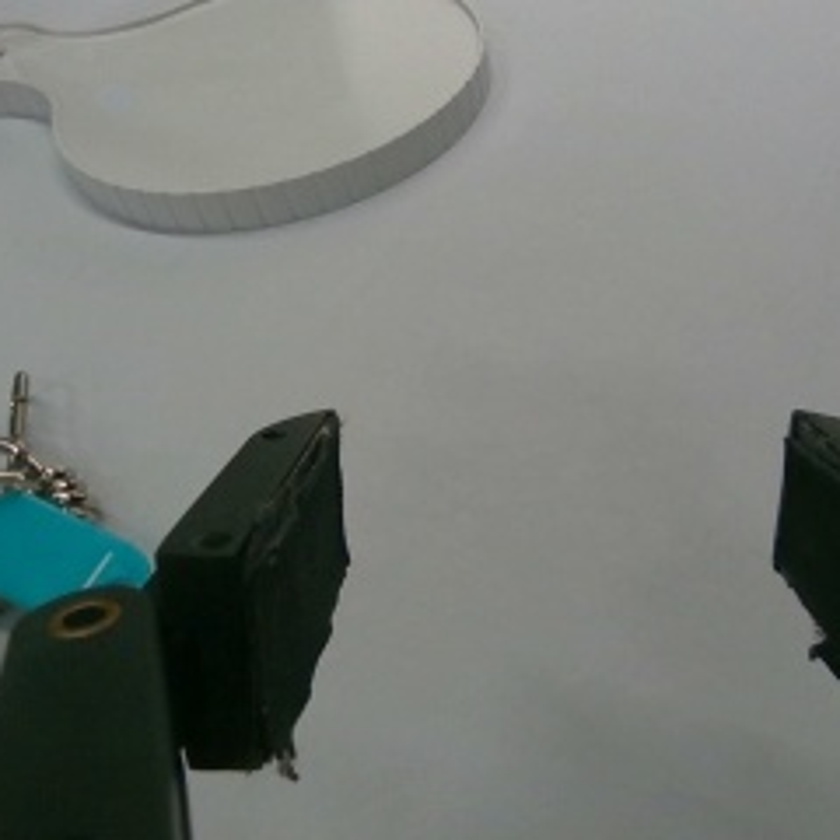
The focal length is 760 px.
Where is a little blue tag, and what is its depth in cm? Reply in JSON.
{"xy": [19, 547], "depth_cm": 16.6}
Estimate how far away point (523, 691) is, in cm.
15.3
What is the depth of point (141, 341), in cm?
22.6
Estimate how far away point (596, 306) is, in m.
0.22
